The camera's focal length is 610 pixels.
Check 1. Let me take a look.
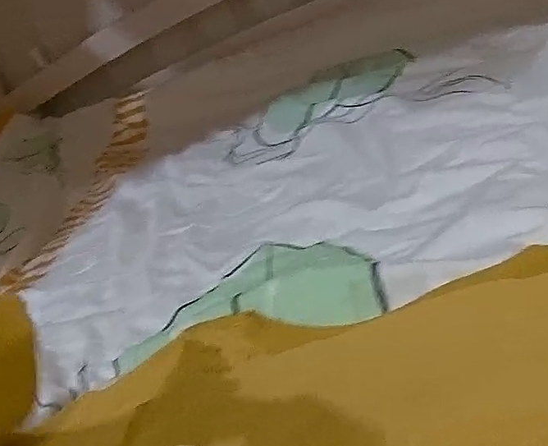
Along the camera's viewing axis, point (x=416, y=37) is 85.3 cm out.
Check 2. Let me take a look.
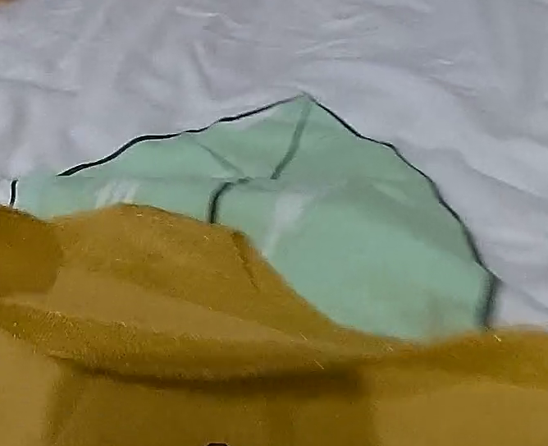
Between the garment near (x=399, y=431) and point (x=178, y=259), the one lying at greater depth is point (x=178, y=259).
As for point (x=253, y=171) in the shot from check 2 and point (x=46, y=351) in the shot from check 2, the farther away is point (x=253, y=171) in the shot from check 2.
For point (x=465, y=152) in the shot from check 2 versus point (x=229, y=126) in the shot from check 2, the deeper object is point (x=229, y=126) in the shot from check 2.
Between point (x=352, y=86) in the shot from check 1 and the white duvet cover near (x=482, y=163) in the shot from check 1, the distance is 37.7 cm.
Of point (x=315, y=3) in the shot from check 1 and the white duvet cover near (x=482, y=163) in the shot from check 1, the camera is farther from point (x=315, y=3) in the shot from check 1.
